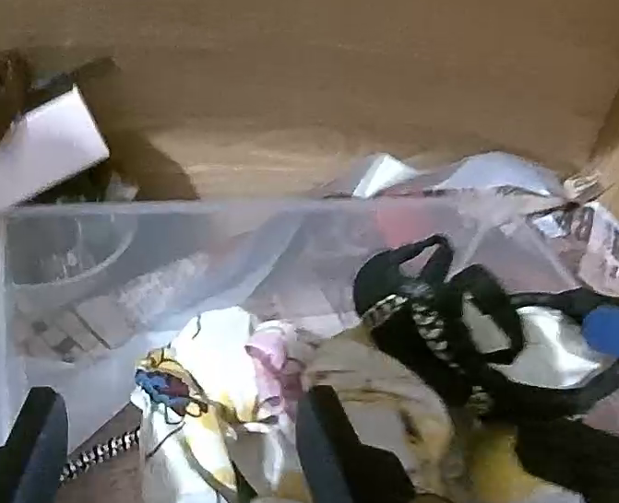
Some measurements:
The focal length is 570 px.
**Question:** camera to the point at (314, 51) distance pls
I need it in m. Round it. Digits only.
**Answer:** 0.32

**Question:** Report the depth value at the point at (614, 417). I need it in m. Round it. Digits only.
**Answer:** 0.23

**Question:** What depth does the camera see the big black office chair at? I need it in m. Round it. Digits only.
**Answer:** not visible

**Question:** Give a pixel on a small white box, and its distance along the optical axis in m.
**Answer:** (26, 150), 0.22 metres

